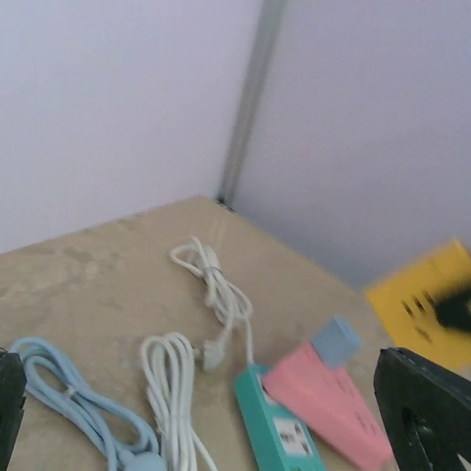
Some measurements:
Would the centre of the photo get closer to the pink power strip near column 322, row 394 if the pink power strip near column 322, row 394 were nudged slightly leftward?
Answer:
yes
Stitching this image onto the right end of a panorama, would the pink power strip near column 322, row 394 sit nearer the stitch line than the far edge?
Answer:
no
